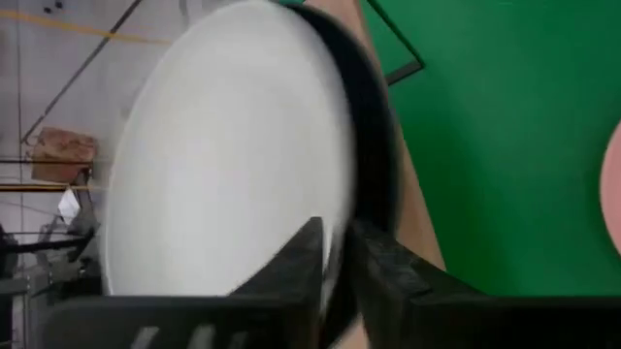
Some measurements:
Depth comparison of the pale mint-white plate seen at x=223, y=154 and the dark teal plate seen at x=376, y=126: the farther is the pale mint-white plate.
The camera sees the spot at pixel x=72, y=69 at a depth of 2.75 m.
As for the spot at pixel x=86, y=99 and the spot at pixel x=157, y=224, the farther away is the spot at pixel x=86, y=99.
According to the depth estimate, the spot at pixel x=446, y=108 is 0.26 m from the camera.
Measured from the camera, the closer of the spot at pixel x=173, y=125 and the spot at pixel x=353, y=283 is the spot at pixel x=353, y=283.
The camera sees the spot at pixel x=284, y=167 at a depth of 0.15 m.
